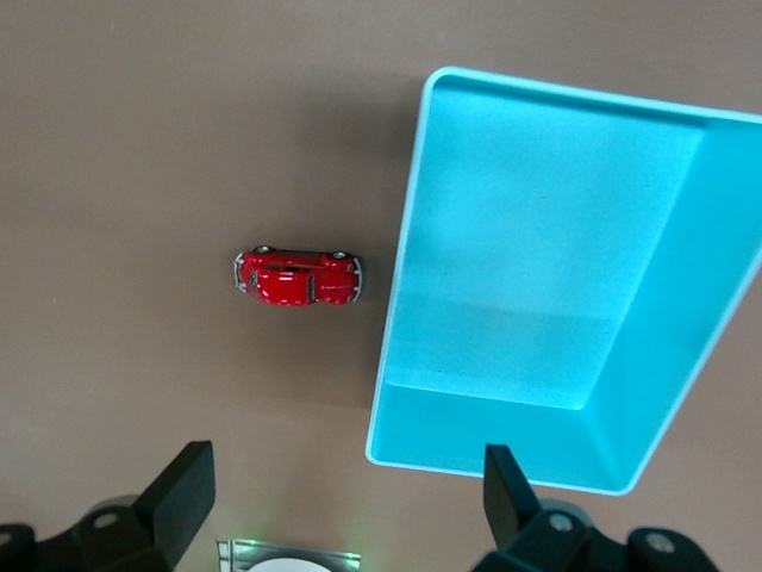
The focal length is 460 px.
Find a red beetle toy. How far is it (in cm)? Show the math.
Pixel: (299, 277)
Edge pixels: (235, 273), (362, 282)
Size in the image = √((362 − 235)² + (282 − 273)²) = 127 px
Real size ≈ 11.6 cm
Distance from the camera = focal length × real size / size in the image = 460 × 11.6 / 127 = 42.0 cm
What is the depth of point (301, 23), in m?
0.344
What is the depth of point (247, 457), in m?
0.549
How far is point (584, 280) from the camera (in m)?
0.428
